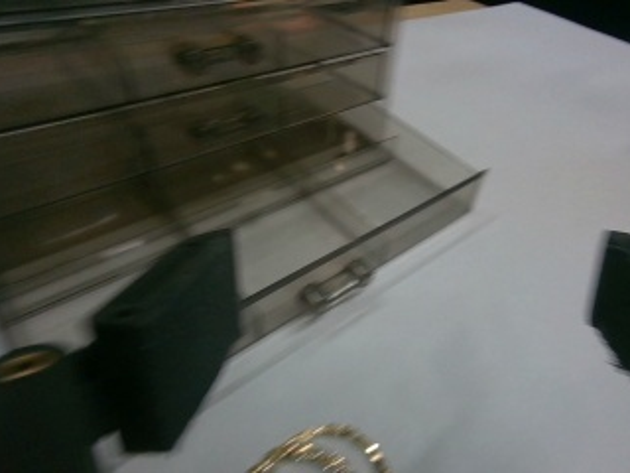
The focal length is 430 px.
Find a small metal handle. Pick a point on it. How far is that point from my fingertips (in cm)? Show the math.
Where the fingertips would meet: pixel (412, 265), depth ≈ 11.4 cm
Small metal handle: pixel (325, 294), depth ≈ 18.6 cm
Forward = object depth - fingertip depth = 18.6 - 11.4 = 7.2 cm
Right of the fingertips ≈ -3.1 cm
Down from the fingertips ≈ 1.8 cm
Total distance = sqrt(forward^2 + right^2 + down^2) = sqrt(7.2^2 + (-3.1)^2 + 1.8^2) = 8.0 cm
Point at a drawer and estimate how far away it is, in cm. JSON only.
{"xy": [331, 205], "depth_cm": 25.0}
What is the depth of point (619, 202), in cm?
29.8
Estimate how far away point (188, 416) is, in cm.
6.9
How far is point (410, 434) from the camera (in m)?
0.16
